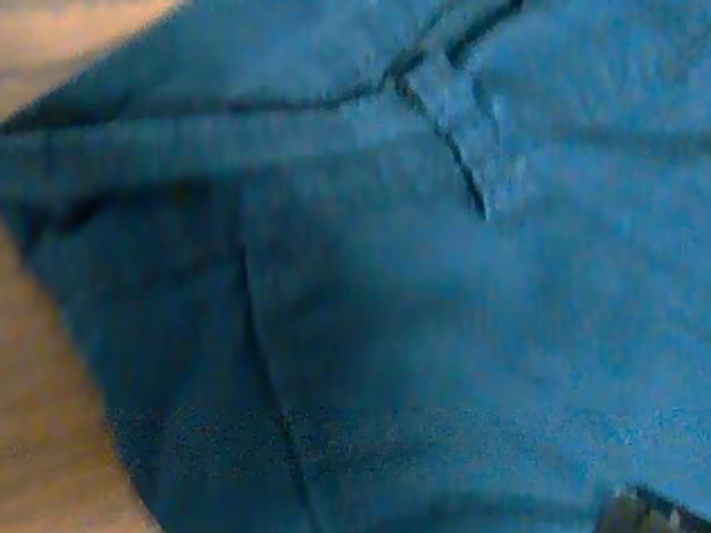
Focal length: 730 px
Looking through the camera, the point at <169, 205> is about 15.4 cm away.
Measured from the camera, the farther of the point at <696, 59> and the point at <259, 241> is the point at <696, 59>.
Of the point at <471, 500> and the point at <529, 88>, the one farther from the camera is the point at <529, 88>.
